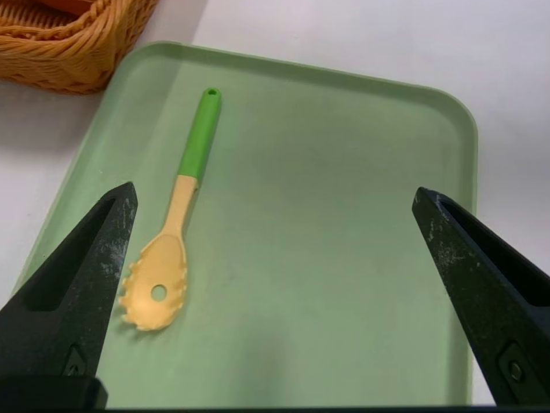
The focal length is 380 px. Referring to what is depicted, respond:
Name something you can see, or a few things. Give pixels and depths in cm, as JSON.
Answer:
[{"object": "pasta spoon", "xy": [179, 229], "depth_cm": 23.0}]

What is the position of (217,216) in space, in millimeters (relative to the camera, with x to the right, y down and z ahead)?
(-38, 7, 246)

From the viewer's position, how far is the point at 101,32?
200 mm

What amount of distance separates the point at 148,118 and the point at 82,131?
0.05 m

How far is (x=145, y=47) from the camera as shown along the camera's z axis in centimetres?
28.5

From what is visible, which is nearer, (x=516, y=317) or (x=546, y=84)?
(x=516, y=317)

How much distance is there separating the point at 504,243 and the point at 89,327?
99 millimetres

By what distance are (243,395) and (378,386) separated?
0.08 meters

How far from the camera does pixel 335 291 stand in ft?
0.76

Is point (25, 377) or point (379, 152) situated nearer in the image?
point (25, 377)

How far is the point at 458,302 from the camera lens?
9.9 cm

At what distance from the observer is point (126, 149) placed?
26.2 centimetres

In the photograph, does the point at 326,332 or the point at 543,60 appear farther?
the point at 543,60

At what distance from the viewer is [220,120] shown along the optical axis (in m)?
0.27

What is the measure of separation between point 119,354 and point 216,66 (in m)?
0.22

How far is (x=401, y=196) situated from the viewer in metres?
0.26

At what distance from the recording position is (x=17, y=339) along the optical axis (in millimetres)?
64

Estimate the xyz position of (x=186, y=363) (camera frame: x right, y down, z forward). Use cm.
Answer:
(-5.1, 9.1, 21.2)
